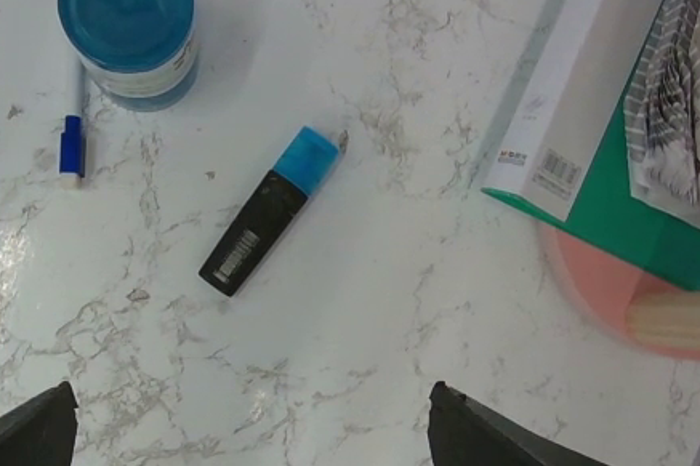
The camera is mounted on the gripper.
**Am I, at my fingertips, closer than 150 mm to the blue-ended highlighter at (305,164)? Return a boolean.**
False

